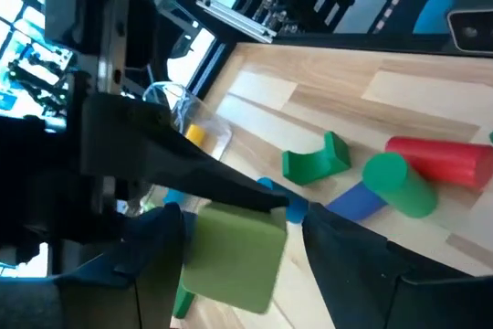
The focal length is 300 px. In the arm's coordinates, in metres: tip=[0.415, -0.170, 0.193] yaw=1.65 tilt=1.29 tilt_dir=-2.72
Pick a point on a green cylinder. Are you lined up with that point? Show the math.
Green cylinder: at (392, 178)
Spot straight below the gripper: (242, 219)
Error right in the picture ≈ 0.029 m
Error up in the picture ≈ 0.066 m
Picture right, in the arm's axes = (cos(yaw), sin(yaw)) = (cos(1.65), sin(1.65)) = (-0.079, 0.997)
Picture up, in the arm's axes = (-sin(yaw), cos(yaw)) = (-0.997, -0.079)
Move = error right × picture right + error up × picture up = 0.029 × (-0.079, 0.997) + 0.066 × (-0.997, -0.079) = (-0.068, 0.024) m
New position = tip + move = (0.415, -0.170) + (-0.068, 0.024) = (0.347, -0.146) m
Distance to move = √((-0.068)² + 0.024²) = 0.072 m
Lined up (within 0.02 m)? 0.072 ≥ 0.02, so no
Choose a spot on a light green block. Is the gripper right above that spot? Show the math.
Light green block: at (229, 273)
Spot straight below the gripper: (242, 219)
Error right in the picture ≈ -0.006 m
Error up in the picture ≈ -0.020 m
Picture right, in the arm's axes = (cos(yaw), sin(yaw)) = (cos(1.65), sin(1.65)) = (-0.079, 0.997)
Picture up, in the arm's axes = (-sin(yaw), cos(yaw)) = (-0.997, -0.079)
Move = error right × picture right + error up × picture up = -0.006 × (-0.079, 0.997) + (-0.020) × (-0.997, -0.079) = (0.020, -0.004) m
New position = tip + move = (0.415, -0.170) + (0.020, -0.004) = (0.435, -0.174) m
Distance to move = √(0.020² + (-0.004)²) = 0.02040 m
Lined up (within 0.02 m)? 0.02040 ≥ 0.02, so no
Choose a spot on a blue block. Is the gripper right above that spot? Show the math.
Blue block: at (360, 202)
Spot straight below the gripper: (242, 219)
Error right in the picture ≈ -0.009 m, ignoring height (the point only appears right of the landing spot because of the viewpoint)
Error up in the picture ≈ 0.091 m
Picture right, in the arm's axes = (cos(yaw), sin(yaw)) = (cos(1.65), sin(1.65)) = (-0.079, 0.997)
Picture up, in the arm's axes = (-sin(yaw), cos(yaw)) = (-0.997, -0.079)
Move = error right × picture right + error up × picture up = -0.009 × (-0.079, 0.997) + 0.091 × (-0.997, -0.079) = (-0.090, -0.016) m
New position = tip + move = (0.415, -0.170) + (-0.090, -0.016) = (0.325, -0.186) m
Distance to move = √((-0.090)² + (-0.016)²) = 0.091 m
Lined up (within 0.02 m)? 0.091 ≥ 0.02, so no
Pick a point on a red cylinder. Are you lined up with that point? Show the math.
Red cylinder: at (453, 163)
Spot straight below the gripper: (242, 219)
Error right in the picture ≈ 0.061 m
Error up in the picture ≈ 0.077 m
Picture right, in the arm's axes = (cos(yaw), sin(yaw)) = (cos(1.65), sin(1.65)) = (-0.079, 0.997)
Picture up, in the arm's axes = (-sin(yaw), cos(yaw)) = (-0.997, -0.079)
Move = error right × picture right + error up × picture up = 0.061 × (-0.079, 0.997) + 0.077 × (-0.997, -0.079) = (-0.082, 0.055) m
New position = tip + move = (0.415, -0.170) + (-0.082, 0.055) = (0.333, -0.115) m
Distance to move = √((-0.082)² + 0.055²) = 0.099 m
Lined up (within 0.02 m)? 0.099 ≥ 0.02, so no
